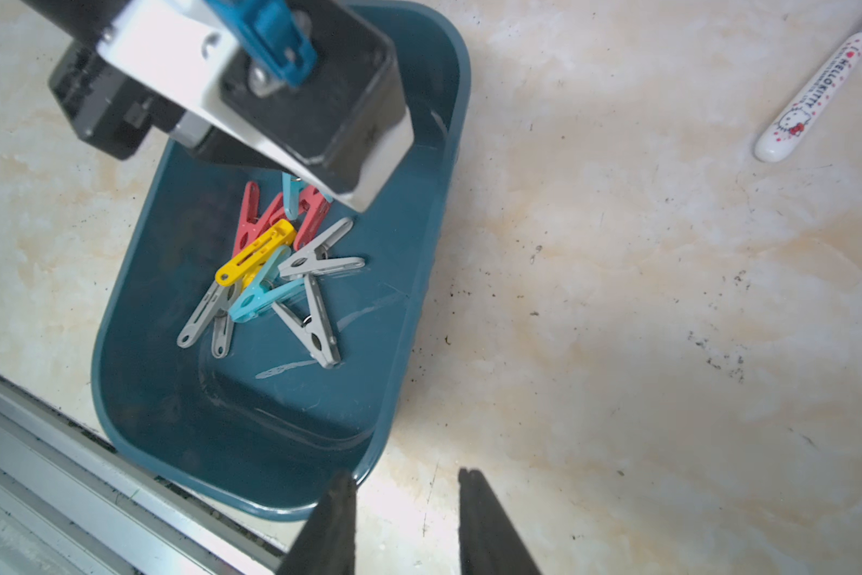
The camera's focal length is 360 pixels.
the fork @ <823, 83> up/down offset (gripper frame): Up by 3.2 inches
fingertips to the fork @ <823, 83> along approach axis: 5.7 inches
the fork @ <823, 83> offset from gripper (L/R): Right by 8.3 inches
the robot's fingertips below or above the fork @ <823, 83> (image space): Below
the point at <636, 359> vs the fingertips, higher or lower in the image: Higher
